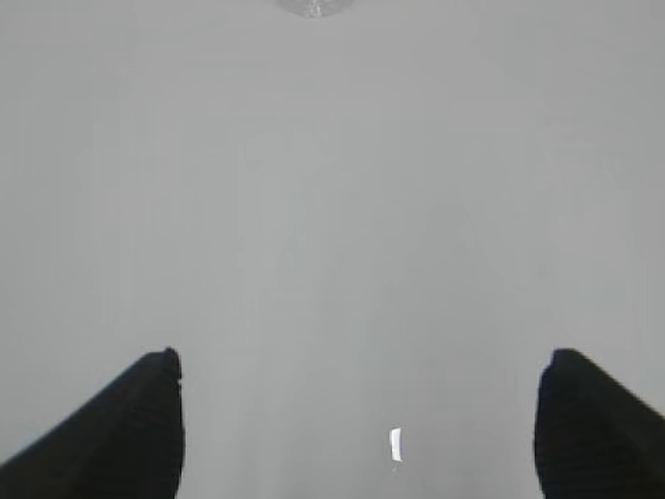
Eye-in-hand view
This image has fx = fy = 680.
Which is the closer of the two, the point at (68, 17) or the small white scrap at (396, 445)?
The small white scrap at (396, 445), I think.
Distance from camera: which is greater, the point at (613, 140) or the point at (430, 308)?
The more distant is the point at (613, 140).
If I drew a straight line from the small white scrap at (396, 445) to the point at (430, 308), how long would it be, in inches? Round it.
I get 3 inches.
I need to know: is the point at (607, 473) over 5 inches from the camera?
No.
